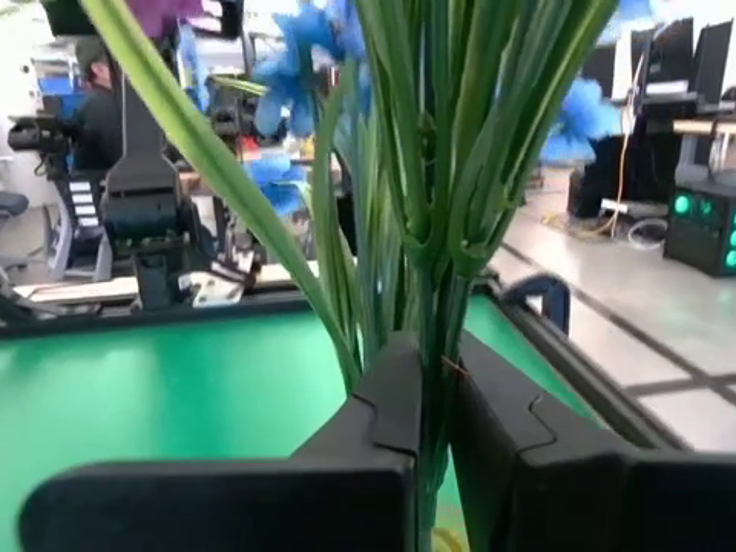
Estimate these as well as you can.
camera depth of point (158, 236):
20 in
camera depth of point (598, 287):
107 in
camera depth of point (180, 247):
21 in
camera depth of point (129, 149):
20 in
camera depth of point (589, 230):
142 in
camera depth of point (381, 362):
3 in
